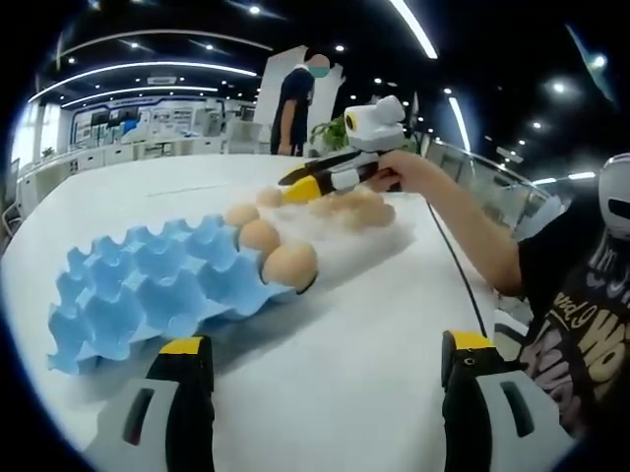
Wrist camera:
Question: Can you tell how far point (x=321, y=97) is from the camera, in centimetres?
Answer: 308.1 cm

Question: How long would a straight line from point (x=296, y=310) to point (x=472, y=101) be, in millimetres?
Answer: 4702 mm

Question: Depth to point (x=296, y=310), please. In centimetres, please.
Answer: 17.2 cm

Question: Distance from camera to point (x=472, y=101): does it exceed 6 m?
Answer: no

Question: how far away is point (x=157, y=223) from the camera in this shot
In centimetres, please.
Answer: 23.6 cm

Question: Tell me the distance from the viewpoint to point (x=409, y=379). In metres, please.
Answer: 0.123 m

